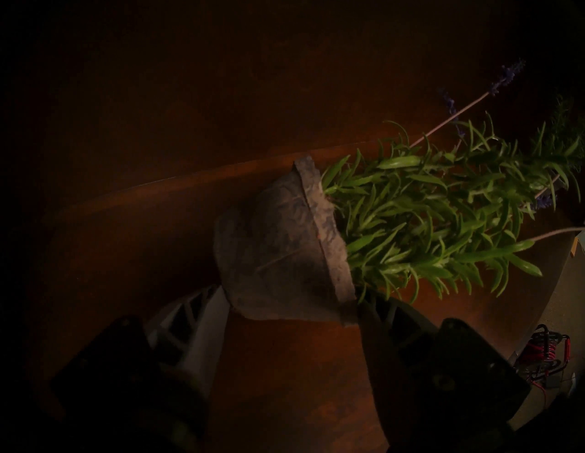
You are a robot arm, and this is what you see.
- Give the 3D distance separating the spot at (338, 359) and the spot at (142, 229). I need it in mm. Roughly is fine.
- roughly 180 mm
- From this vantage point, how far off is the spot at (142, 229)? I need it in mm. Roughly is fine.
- roughly 174 mm
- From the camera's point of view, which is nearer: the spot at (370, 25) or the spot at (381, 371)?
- the spot at (381, 371)
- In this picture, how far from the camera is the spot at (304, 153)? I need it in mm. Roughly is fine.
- roughly 250 mm
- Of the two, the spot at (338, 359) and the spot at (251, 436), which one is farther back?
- the spot at (338, 359)
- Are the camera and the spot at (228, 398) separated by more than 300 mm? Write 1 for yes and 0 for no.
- 0
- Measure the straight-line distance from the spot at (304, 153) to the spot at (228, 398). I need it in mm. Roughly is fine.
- roughly 234 mm
